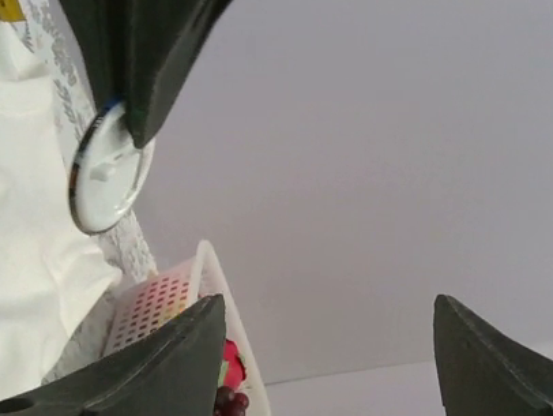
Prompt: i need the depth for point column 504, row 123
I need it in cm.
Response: 66.5 cm

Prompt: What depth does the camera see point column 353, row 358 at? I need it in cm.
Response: 86.9 cm

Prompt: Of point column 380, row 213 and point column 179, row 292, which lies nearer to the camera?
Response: Point column 179, row 292

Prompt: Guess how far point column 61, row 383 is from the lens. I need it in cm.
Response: 8.7 cm

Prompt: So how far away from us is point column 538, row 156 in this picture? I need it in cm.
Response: 68.7 cm

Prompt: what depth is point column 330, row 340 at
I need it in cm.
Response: 84.7 cm

